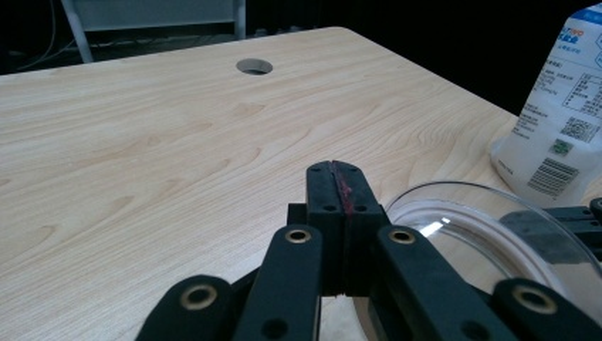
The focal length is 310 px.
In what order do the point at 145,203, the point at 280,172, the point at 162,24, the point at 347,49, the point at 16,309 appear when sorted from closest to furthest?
the point at 16,309 → the point at 145,203 → the point at 280,172 → the point at 347,49 → the point at 162,24

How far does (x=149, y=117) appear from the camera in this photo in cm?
30.8

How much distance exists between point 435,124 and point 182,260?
0.317 m

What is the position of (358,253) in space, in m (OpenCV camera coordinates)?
(0.015, 0.022, 0.080)

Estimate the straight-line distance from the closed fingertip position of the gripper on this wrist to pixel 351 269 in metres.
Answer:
0.038

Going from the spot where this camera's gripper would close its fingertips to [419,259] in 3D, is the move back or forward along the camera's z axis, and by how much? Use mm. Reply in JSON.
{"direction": "back", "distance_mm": 49}

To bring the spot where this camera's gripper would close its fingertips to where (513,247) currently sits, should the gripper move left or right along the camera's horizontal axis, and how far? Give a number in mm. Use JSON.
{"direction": "right", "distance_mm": 70}

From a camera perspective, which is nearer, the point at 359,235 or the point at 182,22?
the point at 359,235

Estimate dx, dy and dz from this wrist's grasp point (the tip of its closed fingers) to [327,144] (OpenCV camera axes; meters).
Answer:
(0.017, -0.035, 0.202)

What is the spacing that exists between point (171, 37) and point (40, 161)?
148.4 cm

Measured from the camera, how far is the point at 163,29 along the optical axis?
148.3 cm

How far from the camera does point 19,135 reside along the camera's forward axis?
265mm

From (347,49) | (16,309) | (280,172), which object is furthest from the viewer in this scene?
(347,49)

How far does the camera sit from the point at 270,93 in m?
0.372

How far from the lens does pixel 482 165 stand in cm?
32.4

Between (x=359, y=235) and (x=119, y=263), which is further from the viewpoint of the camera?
(x=119, y=263)

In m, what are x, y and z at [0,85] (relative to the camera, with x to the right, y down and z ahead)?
(-0.305, -0.086, 0.311)

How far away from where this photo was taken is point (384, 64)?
48.2 cm

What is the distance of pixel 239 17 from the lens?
156.7cm

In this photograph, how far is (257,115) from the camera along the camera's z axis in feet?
1.097

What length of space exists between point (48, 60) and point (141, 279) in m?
1.658

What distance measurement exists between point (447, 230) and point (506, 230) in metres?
0.021

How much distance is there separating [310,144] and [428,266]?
0.834 ft

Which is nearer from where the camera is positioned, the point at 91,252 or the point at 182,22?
the point at 91,252

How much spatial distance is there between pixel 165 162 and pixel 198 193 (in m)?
0.048

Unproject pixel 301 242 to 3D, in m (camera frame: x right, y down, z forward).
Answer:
(0.000, 0.016, 0.069)

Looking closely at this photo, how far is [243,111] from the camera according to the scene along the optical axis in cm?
33.7
